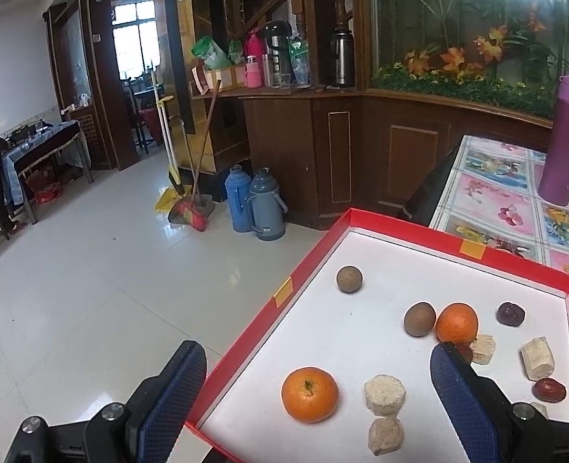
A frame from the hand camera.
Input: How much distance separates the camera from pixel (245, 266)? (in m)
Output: 1.609 m.
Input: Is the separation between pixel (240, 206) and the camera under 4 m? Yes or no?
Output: Yes.
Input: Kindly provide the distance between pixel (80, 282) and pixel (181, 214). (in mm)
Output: 790 mm.
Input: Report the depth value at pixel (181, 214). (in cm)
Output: 205.2 cm.
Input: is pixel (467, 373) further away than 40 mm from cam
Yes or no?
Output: Yes.
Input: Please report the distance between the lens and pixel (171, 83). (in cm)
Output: 194.5 cm.
